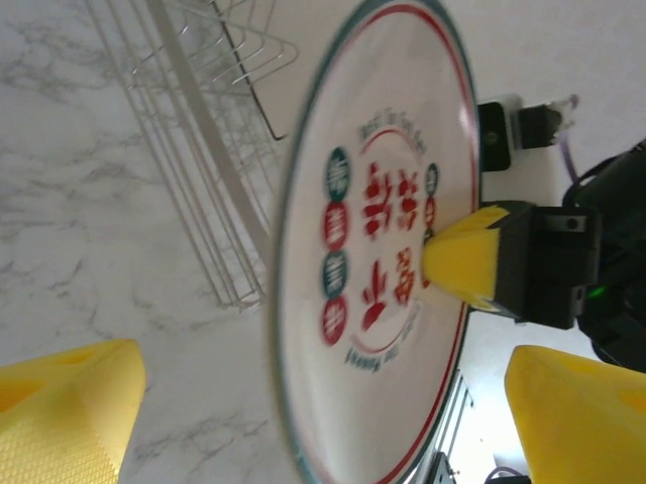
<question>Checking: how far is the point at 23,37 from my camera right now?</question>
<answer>11.1 inches.</answer>
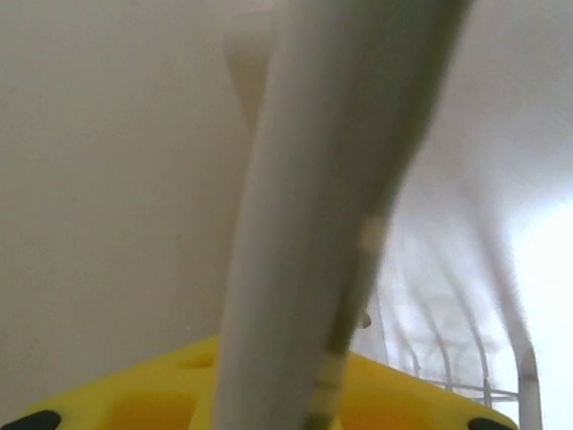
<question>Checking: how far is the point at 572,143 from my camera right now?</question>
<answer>13.0 inches.</answer>
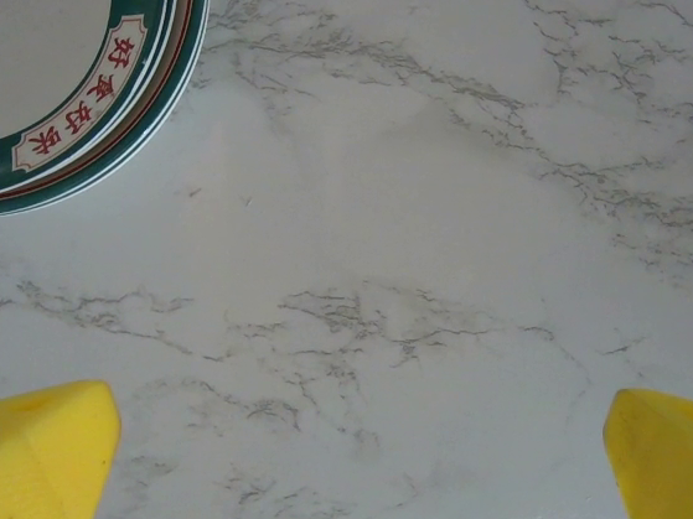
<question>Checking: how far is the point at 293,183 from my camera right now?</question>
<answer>9.0 inches.</answer>
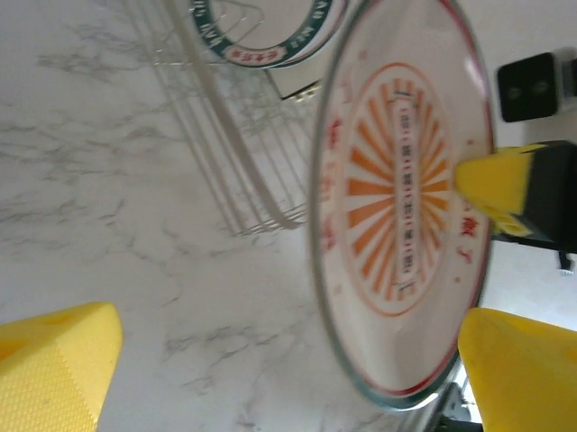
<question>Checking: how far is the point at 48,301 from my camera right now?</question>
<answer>10.0 inches.</answer>
